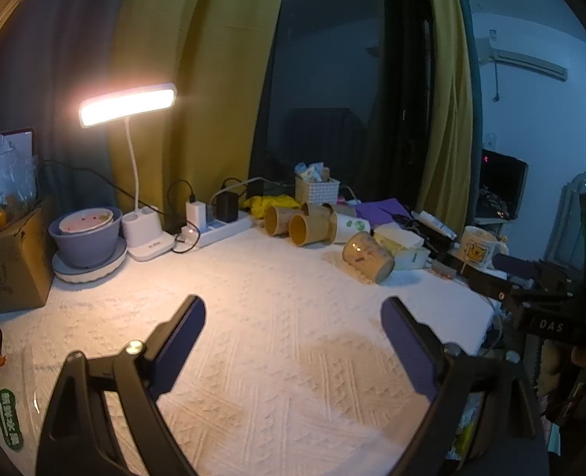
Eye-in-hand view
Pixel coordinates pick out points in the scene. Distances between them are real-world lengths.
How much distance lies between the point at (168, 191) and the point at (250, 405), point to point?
441 mm.
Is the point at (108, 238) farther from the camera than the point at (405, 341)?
Yes.
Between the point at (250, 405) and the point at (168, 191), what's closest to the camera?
The point at (250, 405).
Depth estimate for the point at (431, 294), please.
379 mm.
